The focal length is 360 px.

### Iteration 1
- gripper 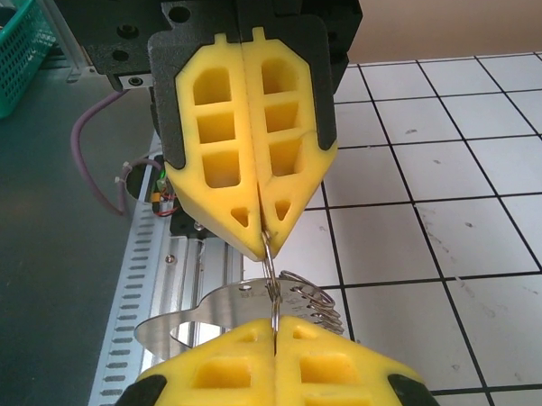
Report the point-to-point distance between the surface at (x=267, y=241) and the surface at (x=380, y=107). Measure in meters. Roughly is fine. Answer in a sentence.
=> Taking depth into account, the surface at (x=267, y=241) and the surface at (x=380, y=107) are 0.48 m apart.
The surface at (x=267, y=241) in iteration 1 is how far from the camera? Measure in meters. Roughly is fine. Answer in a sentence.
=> The surface at (x=267, y=241) in iteration 1 is at a depth of 0.10 m.

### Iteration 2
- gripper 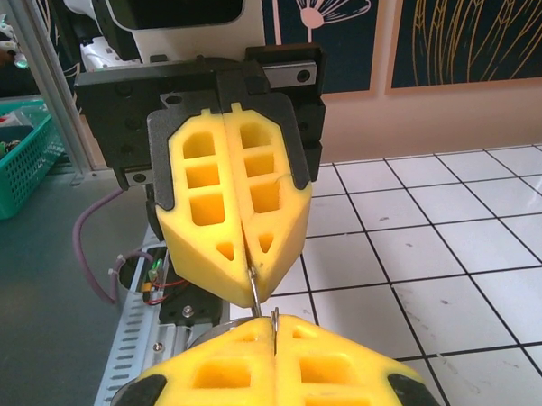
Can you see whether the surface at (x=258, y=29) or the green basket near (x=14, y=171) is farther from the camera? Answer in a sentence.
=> Between the surface at (x=258, y=29) and the green basket near (x=14, y=171), the one lying at greater depth is the green basket near (x=14, y=171).
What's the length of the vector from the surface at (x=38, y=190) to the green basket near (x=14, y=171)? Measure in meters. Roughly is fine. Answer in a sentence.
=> The 3D distance between the surface at (x=38, y=190) and the green basket near (x=14, y=171) comes to 0.09 m.
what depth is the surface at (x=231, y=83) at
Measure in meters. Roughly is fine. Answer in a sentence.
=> In camera coordinates, the surface at (x=231, y=83) has a depth of 0.13 m.

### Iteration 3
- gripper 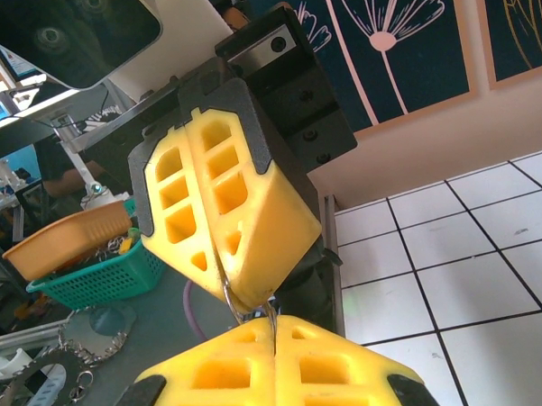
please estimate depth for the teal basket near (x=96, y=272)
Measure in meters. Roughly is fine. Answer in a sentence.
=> The z-distance from the camera to the teal basket near (x=96, y=272) is 0.65 m.

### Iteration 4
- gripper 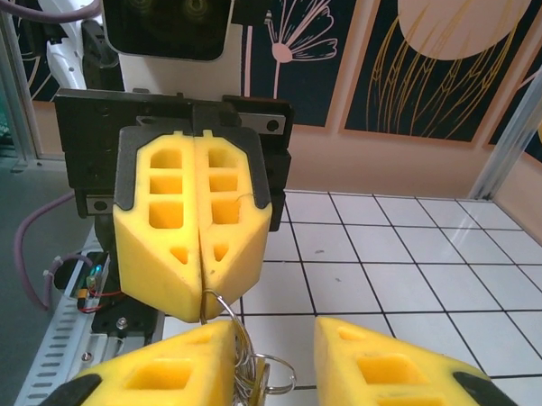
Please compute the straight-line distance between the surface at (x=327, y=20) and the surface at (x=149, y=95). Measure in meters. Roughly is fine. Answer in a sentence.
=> Going straight from the surface at (x=327, y=20) to the surface at (x=149, y=95) covers 0.57 m.

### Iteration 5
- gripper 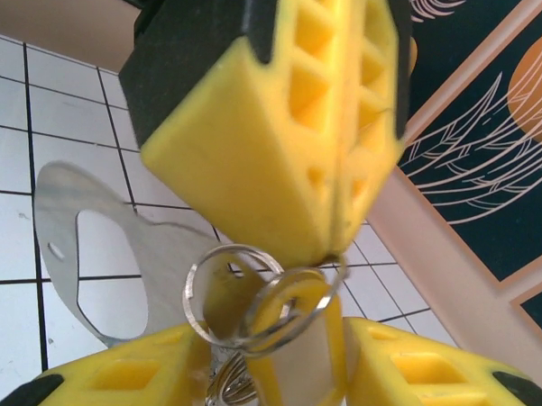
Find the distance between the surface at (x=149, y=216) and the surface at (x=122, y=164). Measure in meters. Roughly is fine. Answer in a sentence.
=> A straight line from the surface at (x=149, y=216) to the surface at (x=122, y=164) would be 0.09 m long.
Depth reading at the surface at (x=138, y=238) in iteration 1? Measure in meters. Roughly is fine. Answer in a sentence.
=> The surface at (x=138, y=238) in iteration 1 has a depth from the camera of 0.40 m.
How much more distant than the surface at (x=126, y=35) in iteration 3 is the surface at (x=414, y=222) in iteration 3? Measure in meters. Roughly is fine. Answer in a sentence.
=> The camera's distance to the surface at (x=414, y=222) in iteration 3 is greater than its distance to the surface at (x=126, y=35) in iteration 3 by 0.43 m.
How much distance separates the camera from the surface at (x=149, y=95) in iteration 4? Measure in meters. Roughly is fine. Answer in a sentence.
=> Relative to the camera, the surface at (x=149, y=95) in iteration 4 sits at a depth of 0.14 m.
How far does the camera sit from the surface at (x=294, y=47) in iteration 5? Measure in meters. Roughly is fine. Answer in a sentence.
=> The camera is separated from the surface at (x=294, y=47) in iteration 5 by 0.06 m.
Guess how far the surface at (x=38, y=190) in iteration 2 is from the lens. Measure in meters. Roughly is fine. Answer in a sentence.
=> The estimated depth of the surface at (x=38, y=190) in iteration 2 from the camera is 0.66 m.
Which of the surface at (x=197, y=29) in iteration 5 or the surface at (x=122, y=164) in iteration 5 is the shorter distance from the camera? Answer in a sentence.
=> Between the surface at (x=197, y=29) in iteration 5 and the surface at (x=122, y=164) in iteration 5, the one closer to the camera is the surface at (x=197, y=29) in iteration 5.
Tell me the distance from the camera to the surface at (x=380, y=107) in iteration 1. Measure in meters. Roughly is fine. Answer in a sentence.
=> The photo places the surface at (x=380, y=107) in iteration 1 at a depth of 0.53 m.
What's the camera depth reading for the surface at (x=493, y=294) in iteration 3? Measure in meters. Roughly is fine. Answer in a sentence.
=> From where the picture was taken, the surface at (x=493, y=294) in iteration 3 is about 0.38 m away.
